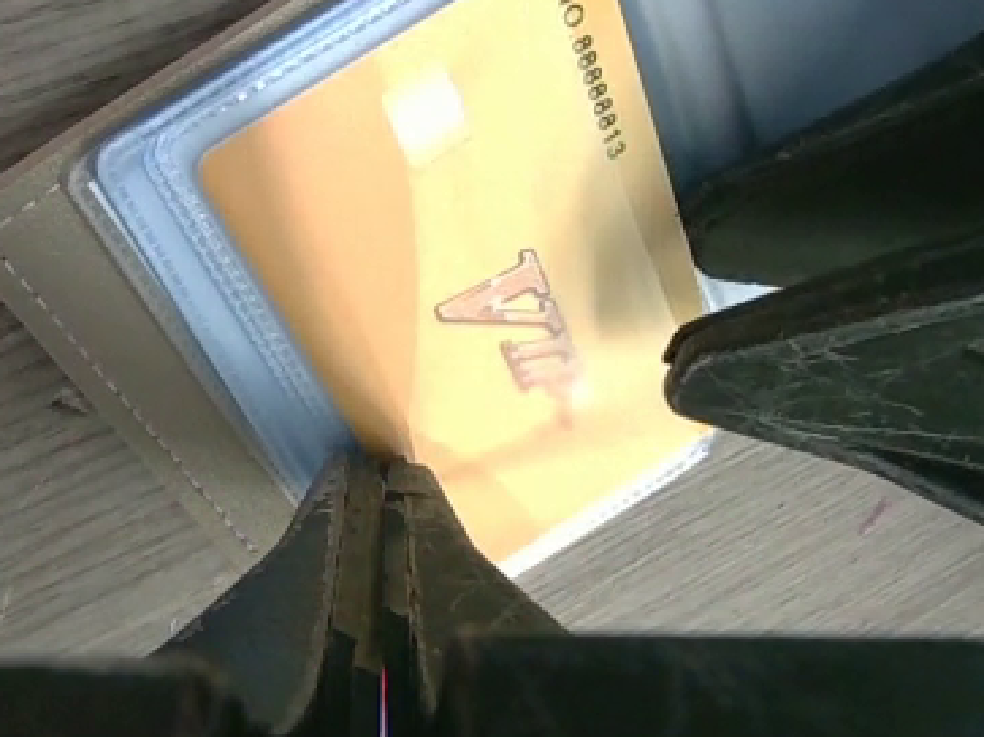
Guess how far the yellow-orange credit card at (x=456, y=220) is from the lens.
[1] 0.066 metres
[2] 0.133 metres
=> 2
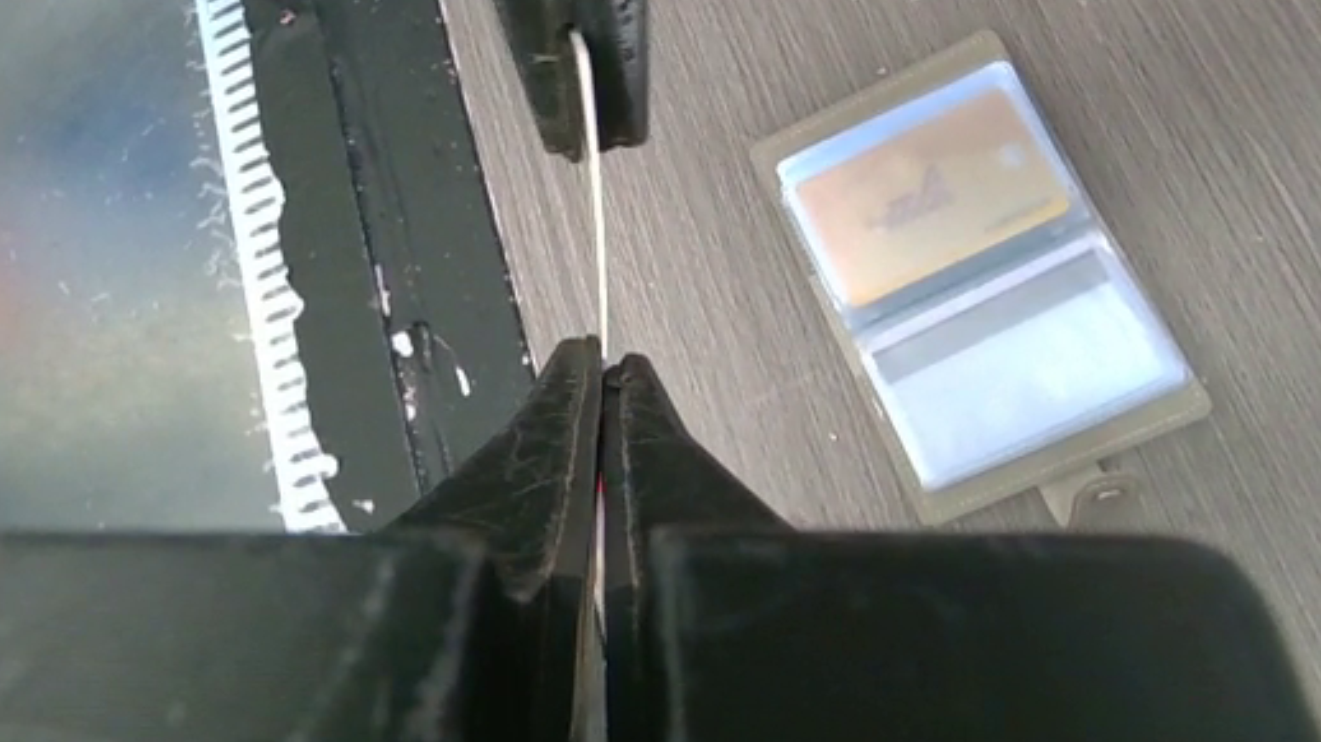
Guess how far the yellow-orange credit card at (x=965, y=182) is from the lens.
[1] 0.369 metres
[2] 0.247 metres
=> 1
